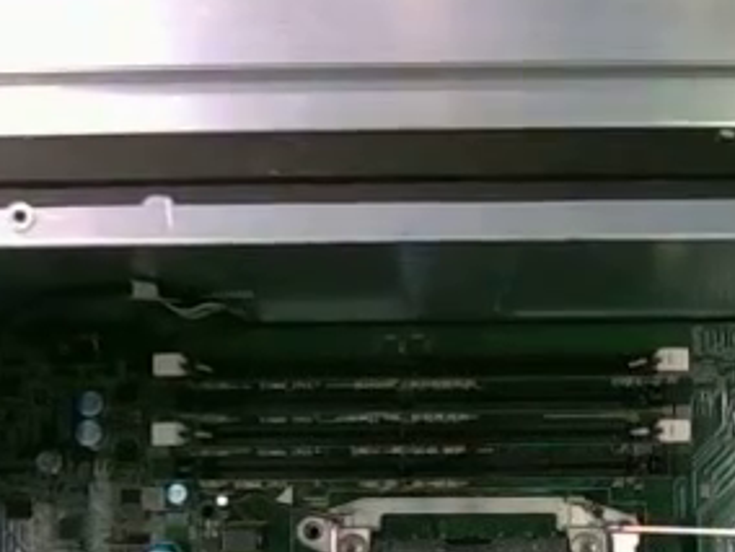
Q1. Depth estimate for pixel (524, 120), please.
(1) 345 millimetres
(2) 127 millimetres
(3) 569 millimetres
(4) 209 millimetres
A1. (1) 345 millimetres

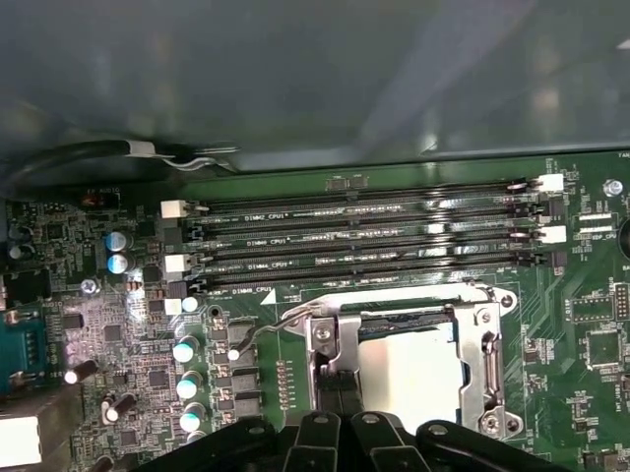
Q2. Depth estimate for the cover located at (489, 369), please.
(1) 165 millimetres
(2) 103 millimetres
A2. (1) 165 millimetres

